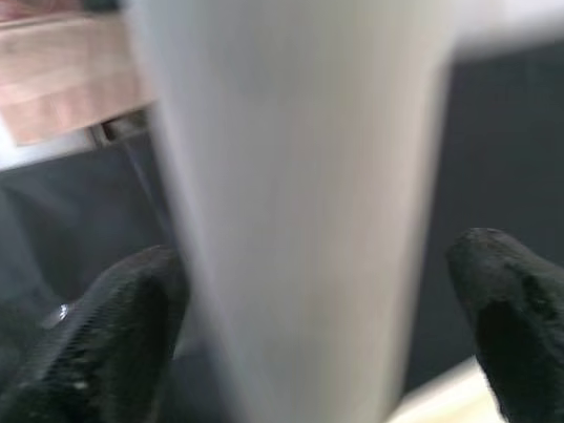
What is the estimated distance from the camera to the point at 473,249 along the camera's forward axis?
0.087m

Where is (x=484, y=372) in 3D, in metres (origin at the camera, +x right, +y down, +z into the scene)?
(0.038, 0.030, 0.080)

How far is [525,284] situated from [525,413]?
0.021m

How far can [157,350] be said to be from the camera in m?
0.077

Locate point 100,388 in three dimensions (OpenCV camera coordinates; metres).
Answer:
(-0.026, 0.026, 0.061)

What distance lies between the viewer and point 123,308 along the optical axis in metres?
0.071

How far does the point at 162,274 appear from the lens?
8.4 cm

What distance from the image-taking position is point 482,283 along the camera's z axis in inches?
3.14

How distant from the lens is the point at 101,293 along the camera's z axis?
74mm

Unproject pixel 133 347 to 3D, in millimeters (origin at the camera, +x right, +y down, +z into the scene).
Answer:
(-24, 22, 70)

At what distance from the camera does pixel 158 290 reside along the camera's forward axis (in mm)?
81

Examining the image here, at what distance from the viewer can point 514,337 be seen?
7.1 centimetres

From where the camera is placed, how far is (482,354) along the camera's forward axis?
8.0cm

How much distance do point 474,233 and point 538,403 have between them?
0.036 m
